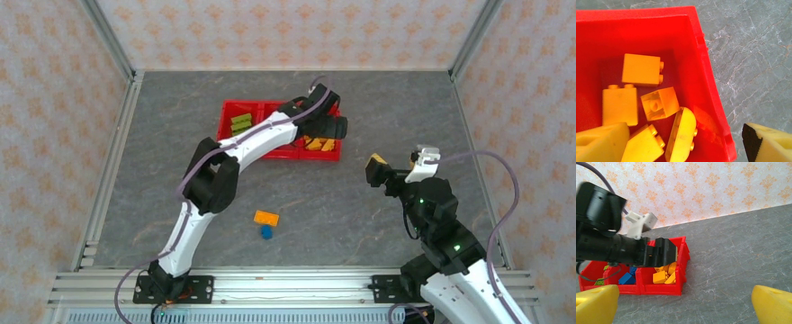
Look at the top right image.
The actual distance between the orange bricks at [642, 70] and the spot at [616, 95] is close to 36 mm.
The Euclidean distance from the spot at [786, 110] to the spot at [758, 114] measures 59 mm.
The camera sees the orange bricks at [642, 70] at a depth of 143 mm.
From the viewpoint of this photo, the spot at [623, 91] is 135 mm away.
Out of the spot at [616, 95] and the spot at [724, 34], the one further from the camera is the spot at [724, 34].
